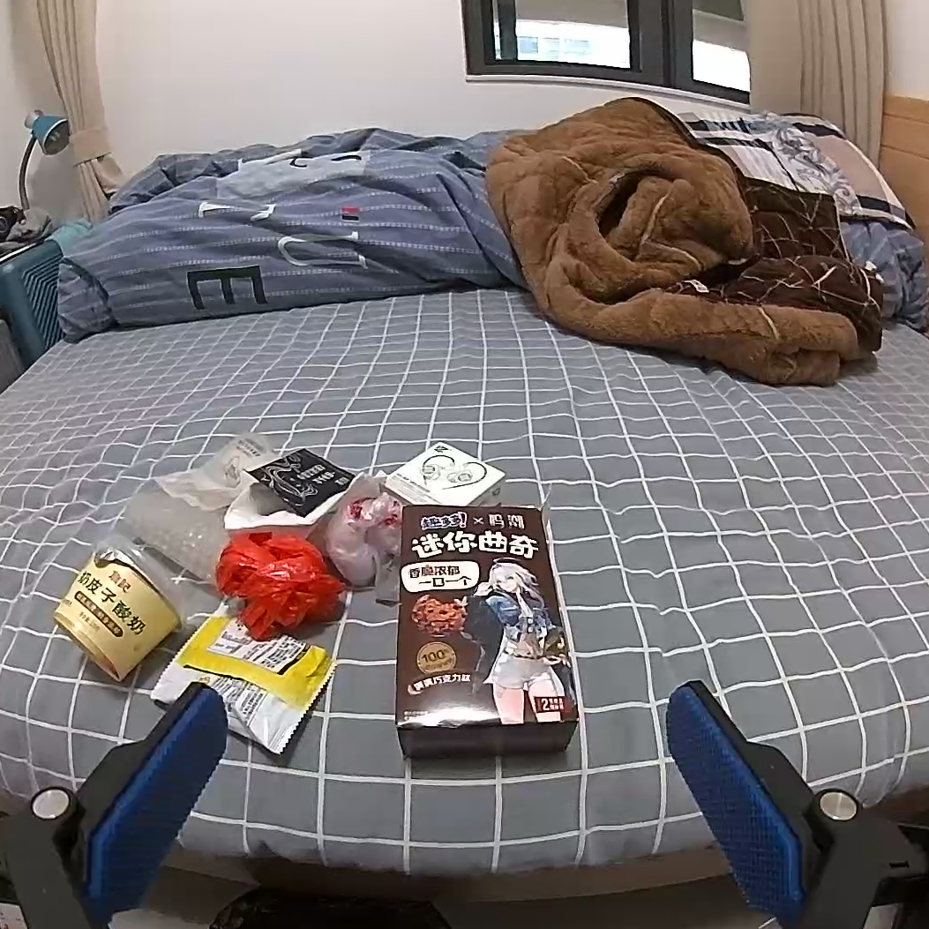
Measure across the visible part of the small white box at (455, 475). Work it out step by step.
True span ≈ 8.5 cm
Opposite edges: (394, 472), (504, 478)
Span in the image = √((504 − 394)² + (478 − 472)²) = 110 px
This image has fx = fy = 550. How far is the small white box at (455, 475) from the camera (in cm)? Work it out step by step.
Distance = focal length × true span / span in the image = 550 × 8.5 / 110 = 42.5 cm
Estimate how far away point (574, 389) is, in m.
0.604
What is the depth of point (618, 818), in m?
0.271
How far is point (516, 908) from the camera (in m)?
0.625
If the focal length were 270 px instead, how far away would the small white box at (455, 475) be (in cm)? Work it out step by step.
Distance = focal length × true span / span in the image = 270 × 8.5 / 110 = 20.9 cm
